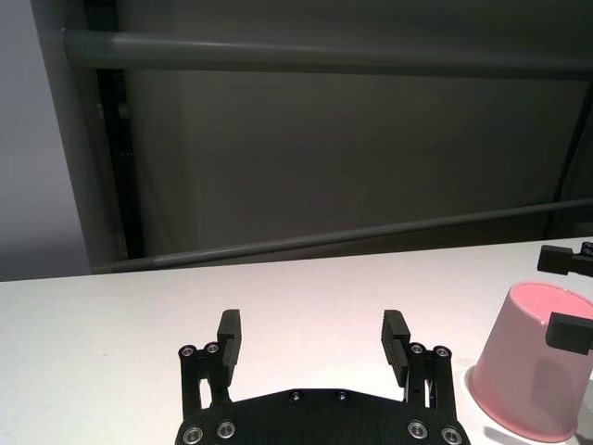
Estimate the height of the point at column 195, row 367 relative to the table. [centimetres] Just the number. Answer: 10.9
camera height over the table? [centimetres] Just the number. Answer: 21.2
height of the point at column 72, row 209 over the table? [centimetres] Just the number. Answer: 5.5
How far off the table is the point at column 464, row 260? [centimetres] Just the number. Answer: 0.0
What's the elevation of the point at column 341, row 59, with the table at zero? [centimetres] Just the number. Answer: 22.6
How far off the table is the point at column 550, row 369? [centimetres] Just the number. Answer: 5.4
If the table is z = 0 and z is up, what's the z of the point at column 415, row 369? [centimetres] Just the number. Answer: 11.2
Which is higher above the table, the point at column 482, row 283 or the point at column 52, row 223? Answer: point at column 52, row 223
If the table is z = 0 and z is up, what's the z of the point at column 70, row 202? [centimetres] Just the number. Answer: 6.3
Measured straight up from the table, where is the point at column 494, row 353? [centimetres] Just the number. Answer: 4.4
